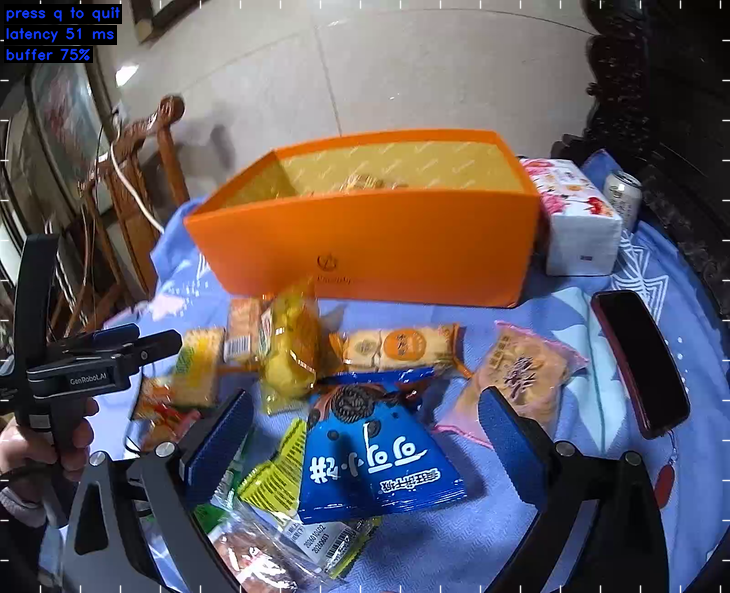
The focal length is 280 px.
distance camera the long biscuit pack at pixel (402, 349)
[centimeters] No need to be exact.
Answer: 21cm
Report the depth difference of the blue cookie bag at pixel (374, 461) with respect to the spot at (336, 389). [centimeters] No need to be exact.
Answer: -4cm
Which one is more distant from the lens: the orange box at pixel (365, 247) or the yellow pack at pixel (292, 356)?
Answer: The orange box
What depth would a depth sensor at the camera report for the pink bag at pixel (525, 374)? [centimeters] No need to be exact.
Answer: 16cm
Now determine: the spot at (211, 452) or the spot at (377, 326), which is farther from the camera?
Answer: The spot at (377, 326)
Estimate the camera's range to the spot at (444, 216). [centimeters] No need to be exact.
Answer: 19cm
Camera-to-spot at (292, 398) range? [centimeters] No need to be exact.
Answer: 20cm
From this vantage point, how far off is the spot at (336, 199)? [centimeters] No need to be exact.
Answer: 19cm
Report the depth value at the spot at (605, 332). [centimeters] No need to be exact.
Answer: 19cm
